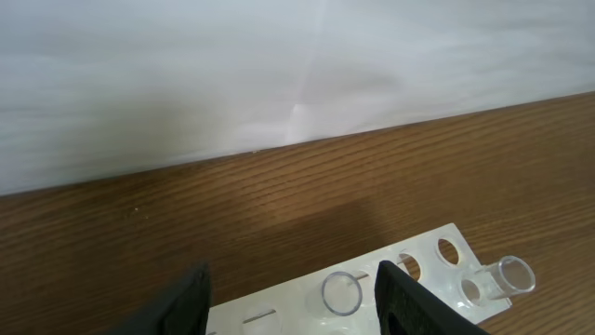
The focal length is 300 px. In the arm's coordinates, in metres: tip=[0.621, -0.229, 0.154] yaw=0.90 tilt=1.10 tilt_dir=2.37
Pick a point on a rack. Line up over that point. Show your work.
Rack: pixel (437, 253)
Spot straight below the gripper: below the image
Gap right in the image ≈ 0.098 m
Gap up in the image ≈ 0.041 m
Image right, in the arm's axes = (cos(yaw), sin(yaw)) = (cos(0.90), sin(0.90)) = (0.622, 0.783)
Image up, in the arm's axes = (-sin(yaw), cos(yaw)) = (-0.783, 0.622)
Move = gap right · image right + gap up · image up = 0.098 · (0.622, 0.783) + 0.041 · (-0.783, 0.622) = (0.029, 0.102) m
Target = tip + move = (0.621, -0.229) + (0.029, 0.102) = (0.650, -0.127) m
Distance to move = √(0.029² + 0.102²) = 0.106 m
Lined up already (within 0.02 m)? 0.106 ≥ 0.02, so no
